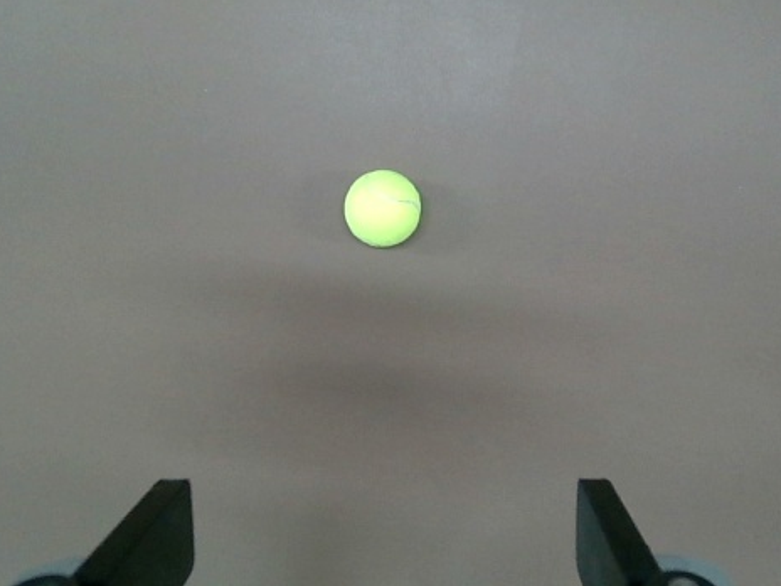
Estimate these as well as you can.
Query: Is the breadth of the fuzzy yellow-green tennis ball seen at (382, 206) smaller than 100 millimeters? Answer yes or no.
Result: yes
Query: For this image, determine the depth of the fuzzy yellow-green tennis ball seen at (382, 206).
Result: approx. 544 millimeters
